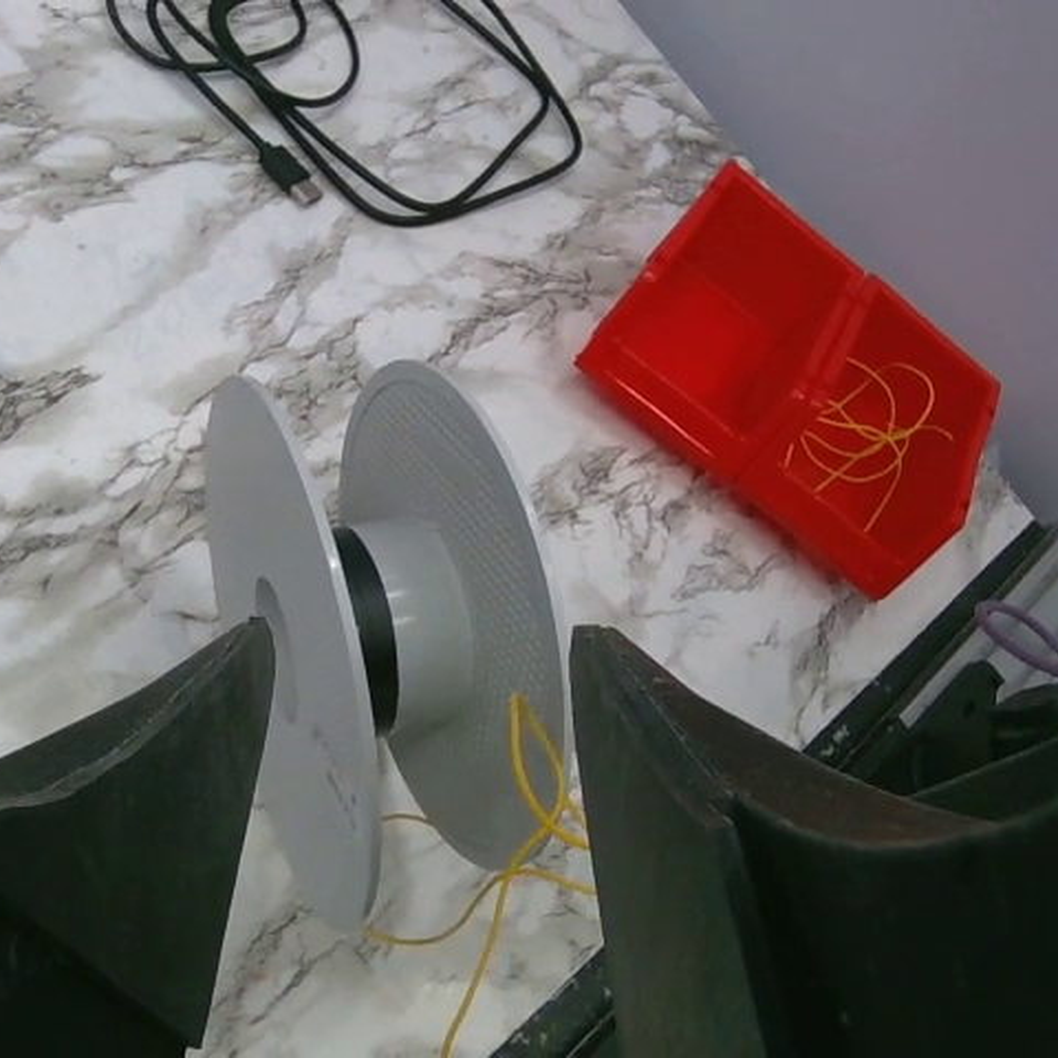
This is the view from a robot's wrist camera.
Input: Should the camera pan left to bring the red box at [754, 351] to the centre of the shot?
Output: no
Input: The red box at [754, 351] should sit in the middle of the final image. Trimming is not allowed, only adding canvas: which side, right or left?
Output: right
